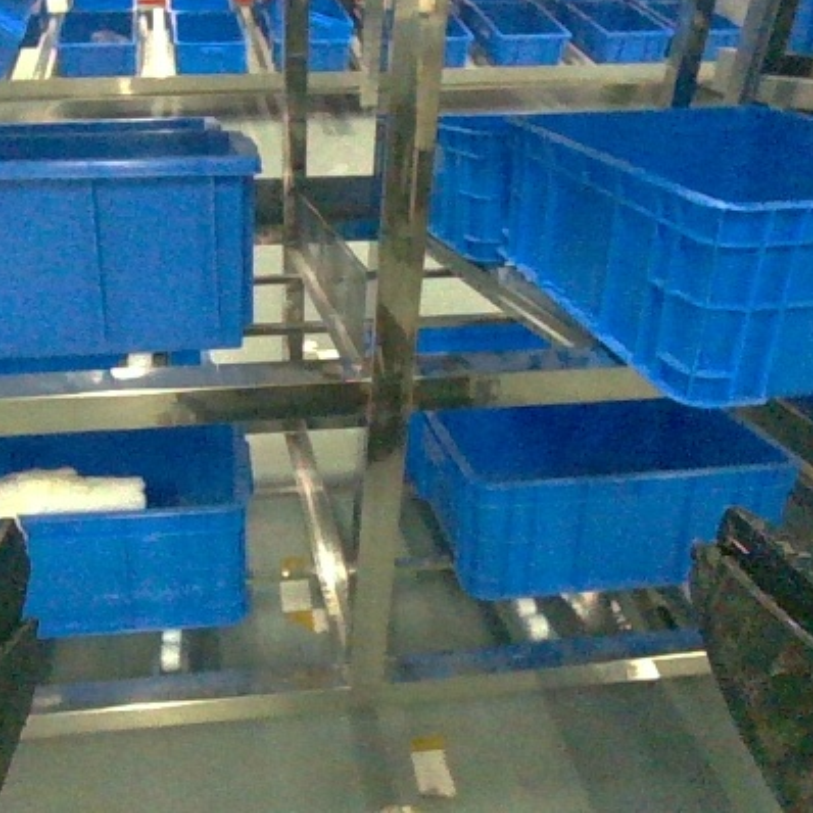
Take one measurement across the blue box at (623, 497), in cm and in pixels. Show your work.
Real size ≈ 44.4 cm
Endpoints: (432, 506), (789, 490)
Size in pixels = √((789 − 432)² + (506 − 490)²) = 357 px
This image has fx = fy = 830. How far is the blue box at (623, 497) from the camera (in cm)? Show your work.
Distance from the camera = focal length × real size ÷ size in pixels = 830 × 44.4 ÷ 357 = 103.2 cm
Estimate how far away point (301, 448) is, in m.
1.46
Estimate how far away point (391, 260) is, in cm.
65.2
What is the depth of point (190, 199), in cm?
67.9
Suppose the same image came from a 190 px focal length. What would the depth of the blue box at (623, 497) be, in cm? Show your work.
Distance from the camera = focal length × real size ÷ size in pixels = 190 × 44.4 ÷ 357 = 23.6 cm
